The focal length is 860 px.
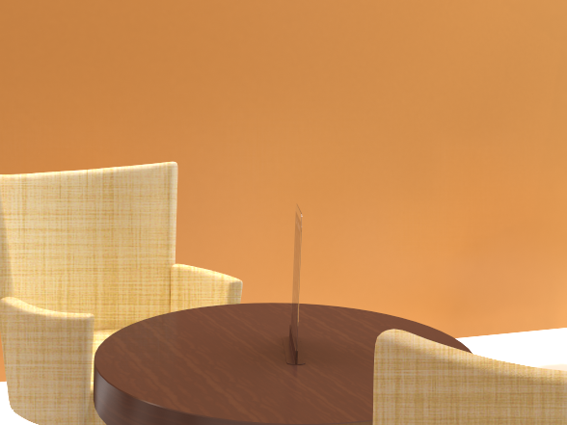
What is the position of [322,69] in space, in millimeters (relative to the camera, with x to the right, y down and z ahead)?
(170, -619, 3686)

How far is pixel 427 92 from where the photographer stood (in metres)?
3.89

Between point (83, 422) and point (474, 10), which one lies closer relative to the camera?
point (83, 422)

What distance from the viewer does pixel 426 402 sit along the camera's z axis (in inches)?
37.7

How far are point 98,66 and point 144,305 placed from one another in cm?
101

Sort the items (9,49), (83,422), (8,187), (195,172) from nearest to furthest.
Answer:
(83,422) → (8,187) → (9,49) → (195,172)

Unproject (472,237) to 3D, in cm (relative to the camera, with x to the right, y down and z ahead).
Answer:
(92, 12, 410)

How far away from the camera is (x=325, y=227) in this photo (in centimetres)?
381

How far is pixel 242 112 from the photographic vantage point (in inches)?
141

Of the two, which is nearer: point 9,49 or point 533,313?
point 9,49

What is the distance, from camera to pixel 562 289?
435 cm

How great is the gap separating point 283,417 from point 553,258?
9.92 ft

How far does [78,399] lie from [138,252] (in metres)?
0.71

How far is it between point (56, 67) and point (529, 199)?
2.32 m

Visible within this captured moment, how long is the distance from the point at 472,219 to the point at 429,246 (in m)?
0.26

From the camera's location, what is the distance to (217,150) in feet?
11.7

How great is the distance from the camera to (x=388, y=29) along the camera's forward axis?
377 cm

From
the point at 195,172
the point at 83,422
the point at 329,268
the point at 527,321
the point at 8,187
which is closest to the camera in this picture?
the point at 83,422

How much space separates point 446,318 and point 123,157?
1.74 metres

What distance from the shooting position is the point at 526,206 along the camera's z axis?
13.7 ft

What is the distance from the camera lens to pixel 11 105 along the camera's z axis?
3.26m

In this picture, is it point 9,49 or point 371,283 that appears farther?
point 371,283

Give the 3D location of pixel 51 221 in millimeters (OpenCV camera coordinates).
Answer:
(-732, 26, 2752)
